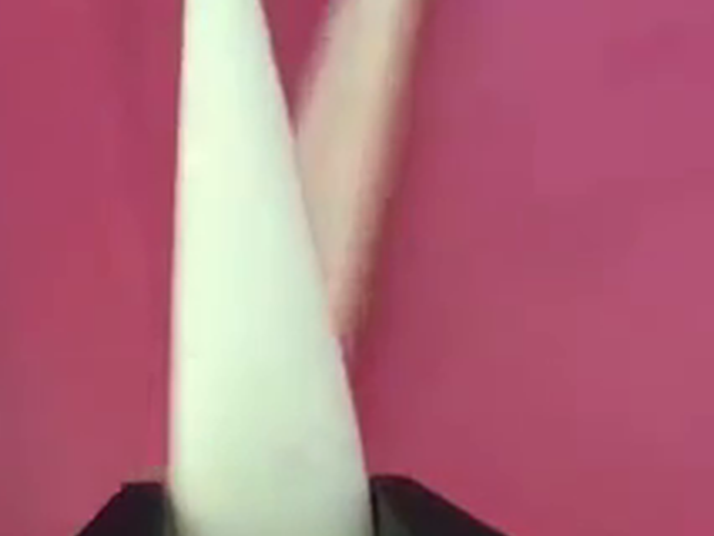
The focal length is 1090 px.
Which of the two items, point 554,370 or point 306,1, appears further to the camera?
point 306,1

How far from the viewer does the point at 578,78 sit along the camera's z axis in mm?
190

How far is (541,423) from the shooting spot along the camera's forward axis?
17.4cm

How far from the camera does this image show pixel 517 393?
0.176m

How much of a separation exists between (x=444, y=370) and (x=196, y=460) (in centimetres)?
8.5

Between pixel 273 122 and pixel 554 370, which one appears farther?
pixel 554 370

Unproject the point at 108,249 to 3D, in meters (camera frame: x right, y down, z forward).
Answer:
(-0.045, -0.003, 0.194)

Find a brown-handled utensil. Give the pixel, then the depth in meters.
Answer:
(367, 35), 0.197 meters

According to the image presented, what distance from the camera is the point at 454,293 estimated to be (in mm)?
183

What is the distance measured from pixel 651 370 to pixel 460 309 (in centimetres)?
3.0

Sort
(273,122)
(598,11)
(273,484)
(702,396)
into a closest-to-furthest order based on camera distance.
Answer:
(273,484) → (273,122) → (702,396) → (598,11)

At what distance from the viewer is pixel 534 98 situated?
0.623 ft

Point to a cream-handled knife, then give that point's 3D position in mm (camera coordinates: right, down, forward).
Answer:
(256, 353), at (-10, 8, 103)

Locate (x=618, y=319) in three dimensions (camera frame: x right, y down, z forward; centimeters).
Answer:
(3.9, 0.8, 17.6)

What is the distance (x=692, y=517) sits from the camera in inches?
6.52

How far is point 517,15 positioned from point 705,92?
0.033 m

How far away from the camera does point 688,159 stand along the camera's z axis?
0.182 m

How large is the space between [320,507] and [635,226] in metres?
0.099

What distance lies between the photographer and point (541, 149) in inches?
7.37
